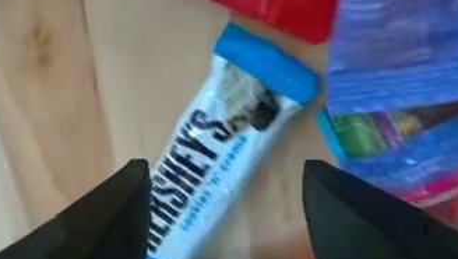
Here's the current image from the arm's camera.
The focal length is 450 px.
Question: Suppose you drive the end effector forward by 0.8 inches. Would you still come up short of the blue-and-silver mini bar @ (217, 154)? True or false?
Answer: True.

